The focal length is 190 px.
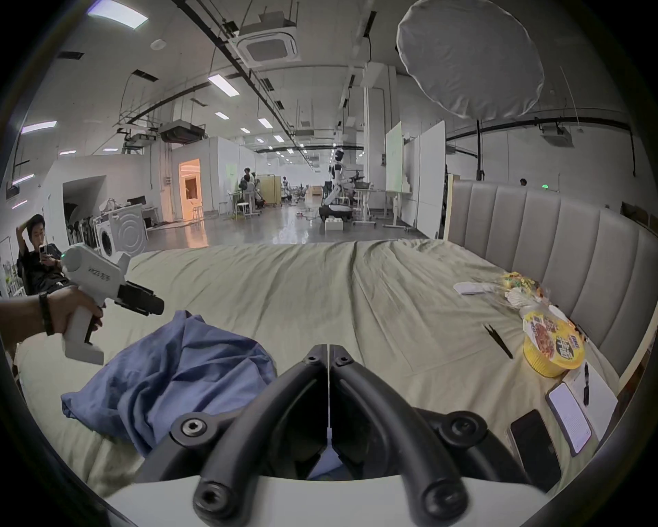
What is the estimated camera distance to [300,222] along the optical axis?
436.5 cm

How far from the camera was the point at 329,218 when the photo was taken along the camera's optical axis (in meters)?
3.88

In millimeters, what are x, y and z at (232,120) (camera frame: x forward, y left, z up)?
(5611, 3788, 5585)

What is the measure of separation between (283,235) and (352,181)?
6.155 feet

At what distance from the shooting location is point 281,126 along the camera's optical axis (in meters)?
6.30

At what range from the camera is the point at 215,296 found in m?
0.47

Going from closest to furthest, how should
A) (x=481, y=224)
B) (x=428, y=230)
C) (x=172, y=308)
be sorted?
(x=172, y=308), (x=481, y=224), (x=428, y=230)

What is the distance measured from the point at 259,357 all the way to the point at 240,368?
4.8cm

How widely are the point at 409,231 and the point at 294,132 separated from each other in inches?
250.39

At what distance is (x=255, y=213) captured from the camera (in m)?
5.50

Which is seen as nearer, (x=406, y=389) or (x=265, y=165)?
(x=406, y=389)

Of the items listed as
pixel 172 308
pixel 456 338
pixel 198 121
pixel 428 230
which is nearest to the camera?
pixel 456 338

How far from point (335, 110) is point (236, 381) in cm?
878.6

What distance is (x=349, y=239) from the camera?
2903 mm

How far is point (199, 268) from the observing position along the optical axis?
0.64m

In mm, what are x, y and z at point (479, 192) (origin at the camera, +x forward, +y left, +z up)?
(669, -679, 320)

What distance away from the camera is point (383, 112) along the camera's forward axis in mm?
4637

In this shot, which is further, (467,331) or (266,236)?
(266,236)

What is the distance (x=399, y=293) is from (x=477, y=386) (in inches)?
12.03

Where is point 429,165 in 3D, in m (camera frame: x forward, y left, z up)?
(2.462, -1.521, 1.482)

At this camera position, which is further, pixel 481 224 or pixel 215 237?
pixel 215 237

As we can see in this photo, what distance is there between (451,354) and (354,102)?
25.364 feet

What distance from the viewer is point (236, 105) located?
497.1cm
